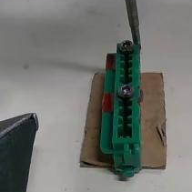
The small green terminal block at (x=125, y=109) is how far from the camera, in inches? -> I'd estimate 4.4 inches.
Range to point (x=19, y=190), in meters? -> It's about 0.088 meters away.
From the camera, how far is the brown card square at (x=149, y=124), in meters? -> About 0.118 meters.
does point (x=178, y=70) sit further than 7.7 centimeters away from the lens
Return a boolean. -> true
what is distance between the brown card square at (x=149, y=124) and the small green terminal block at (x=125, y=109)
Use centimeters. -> 1.1 centimeters
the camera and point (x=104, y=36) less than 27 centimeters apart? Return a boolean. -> true
